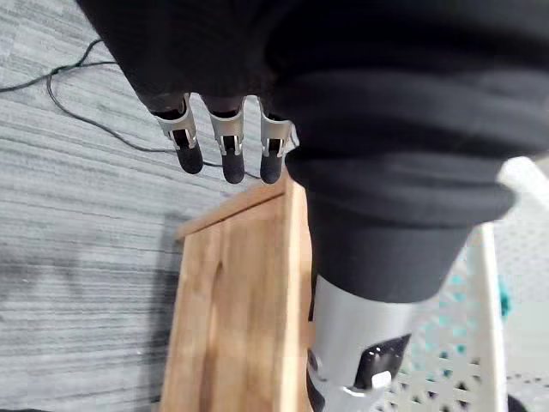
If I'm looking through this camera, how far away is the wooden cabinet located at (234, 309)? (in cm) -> About 30.1 centimeters
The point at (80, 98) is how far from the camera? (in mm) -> About 512 millimeters
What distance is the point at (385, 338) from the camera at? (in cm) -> About 7.0 centimeters
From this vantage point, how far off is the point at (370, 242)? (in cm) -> About 6.0 centimeters
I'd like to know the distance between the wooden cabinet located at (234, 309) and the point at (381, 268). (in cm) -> About 26.9 centimeters
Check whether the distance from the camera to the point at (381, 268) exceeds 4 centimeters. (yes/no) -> Yes
